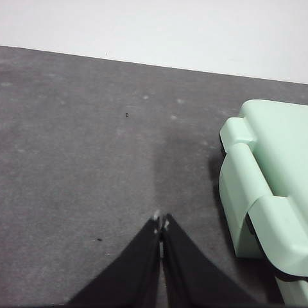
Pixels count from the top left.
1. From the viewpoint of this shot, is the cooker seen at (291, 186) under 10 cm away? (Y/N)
N
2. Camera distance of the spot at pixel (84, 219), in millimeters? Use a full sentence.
From where the picture was taken, the spot at pixel (84, 219) is about 268 mm away.
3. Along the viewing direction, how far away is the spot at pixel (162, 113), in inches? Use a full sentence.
The spot at pixel (162, 113) appears at a camera distance of 19 in.
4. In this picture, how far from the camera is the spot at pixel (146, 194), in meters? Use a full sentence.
Along the camera's viewing axis, the spot at pixel (146, 194) is 0.31 m out.
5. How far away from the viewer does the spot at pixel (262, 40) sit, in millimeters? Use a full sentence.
The distance between the lens and the spot at pixel (262, 40) is 652 mm.
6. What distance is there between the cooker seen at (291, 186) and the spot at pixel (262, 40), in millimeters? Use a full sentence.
The distance separating the cooker seen at (291, 186) and the spot at pixel (262, 40) is roughly 538 mm.
